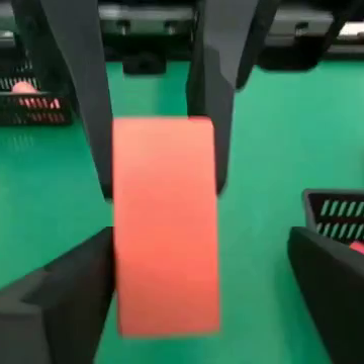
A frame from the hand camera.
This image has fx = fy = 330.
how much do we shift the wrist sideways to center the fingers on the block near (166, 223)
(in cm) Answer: Probably 1.2 centimeters left.
